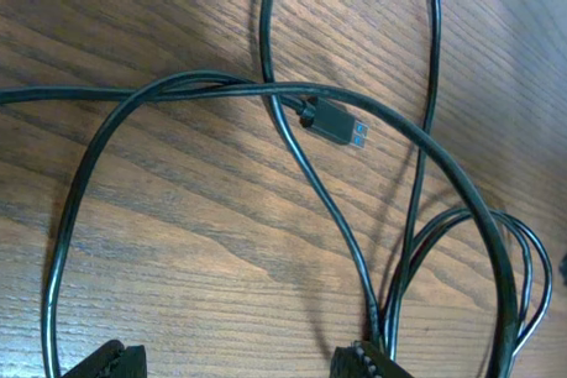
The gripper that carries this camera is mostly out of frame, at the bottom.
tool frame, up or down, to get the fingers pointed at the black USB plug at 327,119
Up.

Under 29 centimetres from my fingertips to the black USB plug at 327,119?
Yes.

